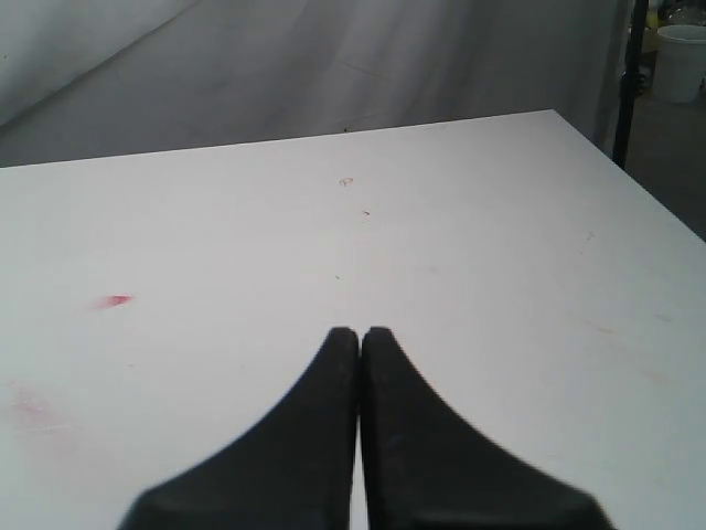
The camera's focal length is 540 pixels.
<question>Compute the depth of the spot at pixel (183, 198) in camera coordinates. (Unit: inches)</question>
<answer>22.2</answer>
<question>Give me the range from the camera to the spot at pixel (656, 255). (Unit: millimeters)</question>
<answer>428</answer>
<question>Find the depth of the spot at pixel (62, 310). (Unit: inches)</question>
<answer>16.7</answer>
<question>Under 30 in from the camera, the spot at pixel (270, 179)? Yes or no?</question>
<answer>yes</answer>
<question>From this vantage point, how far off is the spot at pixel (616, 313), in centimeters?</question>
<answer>38.1</answer>
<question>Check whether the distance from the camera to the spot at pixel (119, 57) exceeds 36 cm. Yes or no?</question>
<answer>yes</answer>
